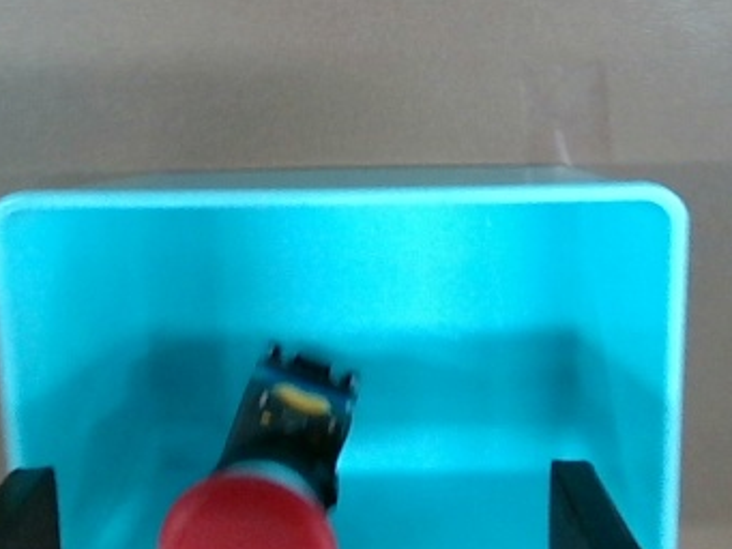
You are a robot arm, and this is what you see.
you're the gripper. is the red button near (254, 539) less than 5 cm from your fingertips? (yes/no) yes
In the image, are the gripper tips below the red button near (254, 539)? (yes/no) no
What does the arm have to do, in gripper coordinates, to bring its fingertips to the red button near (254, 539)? 1.3 cm to the left / 2.0 cm down / 1.5 cm forward
